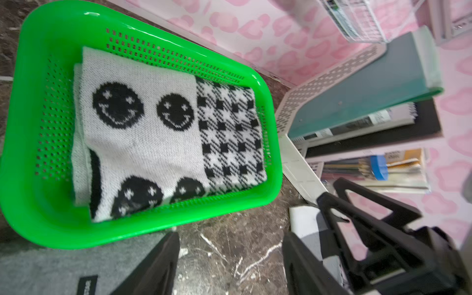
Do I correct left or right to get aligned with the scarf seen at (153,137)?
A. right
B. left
B
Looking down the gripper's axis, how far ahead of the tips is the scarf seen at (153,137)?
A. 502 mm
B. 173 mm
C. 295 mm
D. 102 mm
B
